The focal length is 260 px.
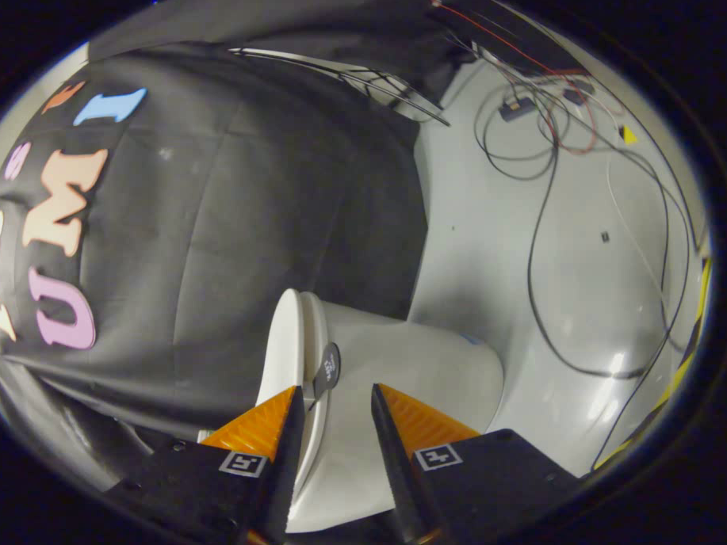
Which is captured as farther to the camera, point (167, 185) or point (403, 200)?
point (403, 200)

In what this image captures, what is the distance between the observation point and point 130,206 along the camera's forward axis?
15.86 inches

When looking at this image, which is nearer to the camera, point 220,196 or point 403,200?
point 220,196

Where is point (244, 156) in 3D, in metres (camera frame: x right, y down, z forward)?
(-0.269, -0.313, 0.488)

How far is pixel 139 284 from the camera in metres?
0.446

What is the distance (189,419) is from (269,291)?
552 mm

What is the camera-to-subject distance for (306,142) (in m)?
0.549

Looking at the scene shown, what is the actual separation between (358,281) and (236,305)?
1.027 ft

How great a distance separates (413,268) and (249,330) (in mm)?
474

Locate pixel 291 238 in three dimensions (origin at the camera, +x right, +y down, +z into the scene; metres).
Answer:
(-0.166, -0.090, 0.571)

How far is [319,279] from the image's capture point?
2.022 ft

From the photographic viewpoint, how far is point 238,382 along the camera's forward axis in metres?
0.569

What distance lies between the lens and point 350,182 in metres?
0.627

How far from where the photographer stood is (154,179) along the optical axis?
41.6cm

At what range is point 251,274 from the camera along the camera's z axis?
1.796ft

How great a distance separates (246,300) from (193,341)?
198 millimetres

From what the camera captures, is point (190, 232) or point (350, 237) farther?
point (350, 237)

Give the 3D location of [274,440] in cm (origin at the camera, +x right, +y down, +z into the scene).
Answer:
(-3.4, 7.8, 7.6)

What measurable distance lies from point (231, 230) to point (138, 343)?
453mm

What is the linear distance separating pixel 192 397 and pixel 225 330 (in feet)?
0.986

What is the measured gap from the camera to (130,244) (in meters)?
0.422
